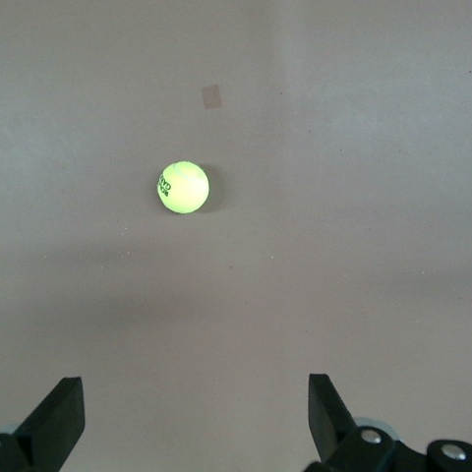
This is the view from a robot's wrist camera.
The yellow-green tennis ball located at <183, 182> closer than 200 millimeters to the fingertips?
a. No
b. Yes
a
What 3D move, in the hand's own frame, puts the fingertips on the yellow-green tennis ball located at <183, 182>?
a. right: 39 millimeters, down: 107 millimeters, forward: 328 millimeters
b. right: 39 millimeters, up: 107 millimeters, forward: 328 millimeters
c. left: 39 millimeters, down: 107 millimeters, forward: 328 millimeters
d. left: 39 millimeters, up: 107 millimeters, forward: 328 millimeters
d
